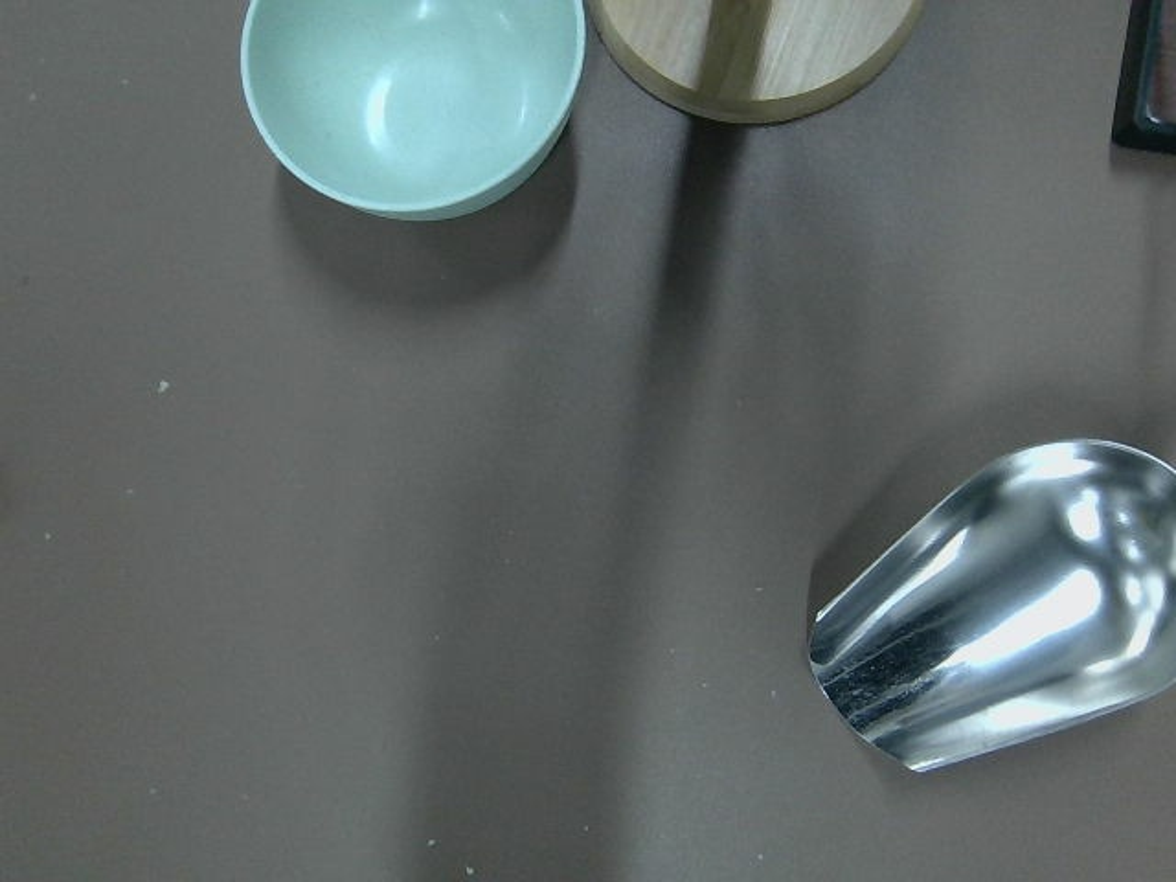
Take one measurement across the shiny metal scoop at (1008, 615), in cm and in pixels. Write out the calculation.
Real size ≈ 9.7 cm
Edge pixels: (964, 482), (1048, 733)
Apparent size = √((1048 - 964)² + (733 - 482)²) = 265 px
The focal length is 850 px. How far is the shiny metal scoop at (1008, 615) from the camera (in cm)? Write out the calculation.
Depth = focal length × real size / apparent size = 850 × 9.7 / 265 = 31.1 cm
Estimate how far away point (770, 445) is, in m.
0.352
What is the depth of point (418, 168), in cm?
36.8
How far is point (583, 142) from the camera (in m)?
0.372
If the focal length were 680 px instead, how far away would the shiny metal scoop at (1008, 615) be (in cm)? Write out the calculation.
Depth = focal length × real size / apparent size = 680 × 9.7 / 265 = 24.9 cm
